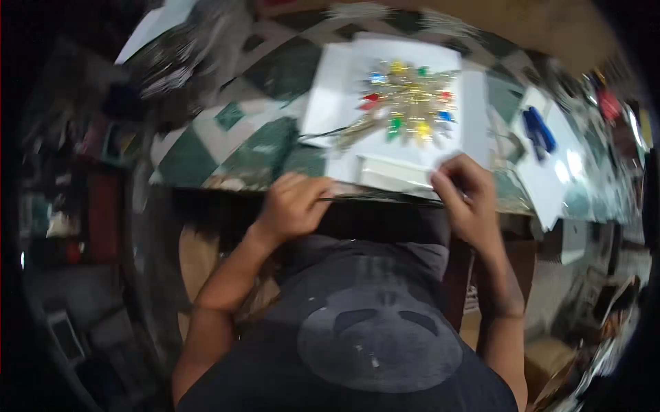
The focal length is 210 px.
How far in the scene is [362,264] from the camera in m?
0.382

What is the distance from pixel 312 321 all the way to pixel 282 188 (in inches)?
7.51

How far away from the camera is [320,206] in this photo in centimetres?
32.5

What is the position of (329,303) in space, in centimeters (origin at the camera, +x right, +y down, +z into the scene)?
(-0.9, 14.6, 27.6)

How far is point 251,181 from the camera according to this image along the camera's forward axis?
0.378 meters

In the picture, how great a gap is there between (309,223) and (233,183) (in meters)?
0.186

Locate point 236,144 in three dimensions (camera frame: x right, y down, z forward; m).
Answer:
(-0.201, -0.115, 0.386)

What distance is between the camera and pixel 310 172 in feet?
1.183

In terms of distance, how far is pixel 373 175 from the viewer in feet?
1.077

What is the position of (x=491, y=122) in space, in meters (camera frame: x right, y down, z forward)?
(0.317, -0.159, 0.321)

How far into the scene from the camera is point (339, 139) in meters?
0.353

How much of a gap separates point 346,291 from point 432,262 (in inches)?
10.70

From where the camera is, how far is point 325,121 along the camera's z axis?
0.354 metres

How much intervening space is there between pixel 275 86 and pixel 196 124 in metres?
0.217

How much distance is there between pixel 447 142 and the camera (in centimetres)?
32.5

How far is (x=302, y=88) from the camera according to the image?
0.370 meters
